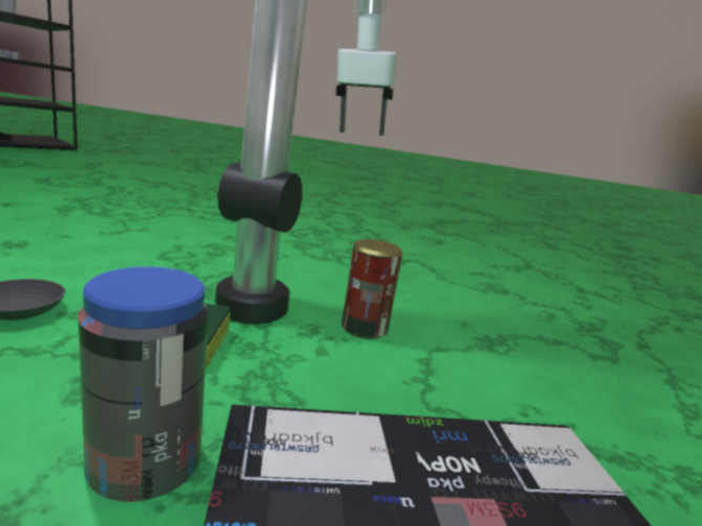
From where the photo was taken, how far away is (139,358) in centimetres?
28.2

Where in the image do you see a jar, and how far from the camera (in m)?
[142, 380], 0.288 m

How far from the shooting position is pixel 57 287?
22.66 inches

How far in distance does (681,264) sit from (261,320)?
132.0 cm

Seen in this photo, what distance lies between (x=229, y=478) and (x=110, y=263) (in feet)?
1.817

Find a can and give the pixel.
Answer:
(371, 288)

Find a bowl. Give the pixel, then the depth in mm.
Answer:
(16,299), 564 mm

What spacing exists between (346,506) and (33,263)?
2.101ft

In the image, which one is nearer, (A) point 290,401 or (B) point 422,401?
(A) point 290,401

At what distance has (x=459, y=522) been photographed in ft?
0.936

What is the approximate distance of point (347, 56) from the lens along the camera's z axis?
0.905 meters

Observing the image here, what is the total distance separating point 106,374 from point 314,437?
14.9 cm

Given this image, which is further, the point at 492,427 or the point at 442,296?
the point at 442,296

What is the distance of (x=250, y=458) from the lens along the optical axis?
1.014 feet

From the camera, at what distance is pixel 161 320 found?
0.284 m

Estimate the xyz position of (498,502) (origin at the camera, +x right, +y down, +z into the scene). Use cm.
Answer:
(9.7, 15.8, 30.6)

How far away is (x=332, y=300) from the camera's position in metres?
0.722

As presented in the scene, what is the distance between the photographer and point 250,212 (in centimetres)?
57.0

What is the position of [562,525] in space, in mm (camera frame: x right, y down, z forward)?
(135, 167, 296)

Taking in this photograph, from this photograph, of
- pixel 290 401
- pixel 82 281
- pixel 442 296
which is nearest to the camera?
pixel 290 401
